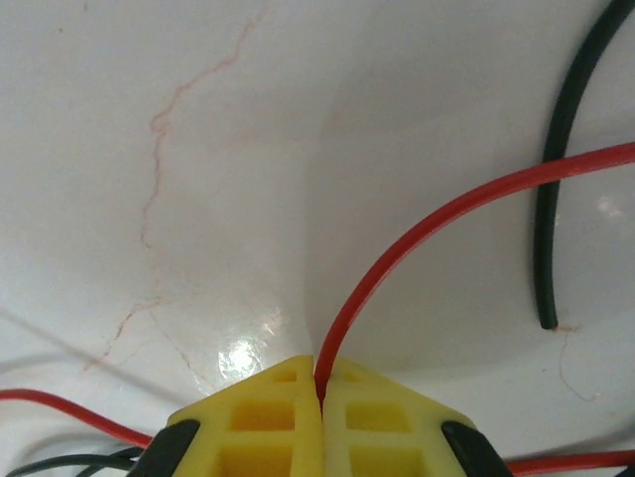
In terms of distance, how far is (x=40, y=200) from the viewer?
93 mm

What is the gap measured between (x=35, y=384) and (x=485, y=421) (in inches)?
5.31

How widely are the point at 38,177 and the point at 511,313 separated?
110 mm

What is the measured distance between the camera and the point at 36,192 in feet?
0.302

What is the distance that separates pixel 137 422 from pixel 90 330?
0.036 metres

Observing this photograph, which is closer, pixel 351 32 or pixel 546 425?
pixel 351 32

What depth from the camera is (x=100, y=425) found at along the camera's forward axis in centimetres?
12.1

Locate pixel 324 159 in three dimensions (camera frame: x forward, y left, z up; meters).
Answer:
(0.075, -0.002, 0.015)

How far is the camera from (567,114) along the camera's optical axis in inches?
2.49

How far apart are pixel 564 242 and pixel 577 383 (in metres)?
0.035

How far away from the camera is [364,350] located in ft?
0.305

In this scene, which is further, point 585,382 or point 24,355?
point 24,355

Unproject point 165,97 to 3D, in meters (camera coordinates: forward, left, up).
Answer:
(0.076, 0.030, 0.028)

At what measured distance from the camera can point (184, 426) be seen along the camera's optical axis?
0.203 ft

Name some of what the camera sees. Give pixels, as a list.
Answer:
- black cable (547,224)
- red cable (427,224)

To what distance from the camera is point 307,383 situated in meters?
0.078

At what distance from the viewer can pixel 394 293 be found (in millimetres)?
85
